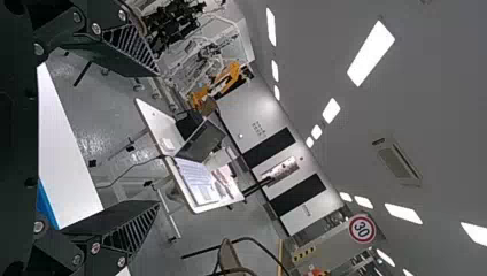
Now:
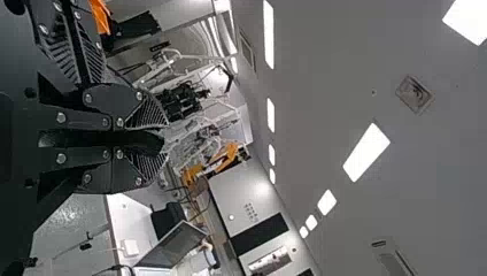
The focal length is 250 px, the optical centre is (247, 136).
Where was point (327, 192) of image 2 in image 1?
[332, 101]
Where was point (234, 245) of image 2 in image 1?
[246, 160]
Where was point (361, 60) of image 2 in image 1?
out of view
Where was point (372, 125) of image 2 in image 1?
[378, 23]
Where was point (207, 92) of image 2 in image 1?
[203, 6]
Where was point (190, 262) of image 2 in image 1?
[215, 158]
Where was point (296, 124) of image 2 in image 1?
[299, 34]
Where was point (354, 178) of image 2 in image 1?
[358, 83]
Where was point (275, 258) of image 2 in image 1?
[284, 167]
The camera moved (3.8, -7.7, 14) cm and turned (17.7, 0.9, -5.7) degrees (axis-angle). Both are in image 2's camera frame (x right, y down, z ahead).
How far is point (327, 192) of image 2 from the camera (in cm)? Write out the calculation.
Same point in image 1: (332, 101)
Lens distortion: small
With the camera's turn undone = (332, 101) rotated by (-17.7, -0.9, 5.7) degrees = (328, 187)
Disparity in y = 187 - 192 = -5 px, too small to triangulate
Estimated depth: about 476.8 cm
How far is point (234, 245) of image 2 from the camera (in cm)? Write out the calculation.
Same point in image 1: (246, 160)
Lens distortion: small
With the camera's turn undone = (246, 160) rotated by (-17.7, -0.9, 5.7) degrees = (235, 242)
Disparity in y = 242 - 245 = -3 px, too small to triangulate
Estimated depth: about 819.1 cm
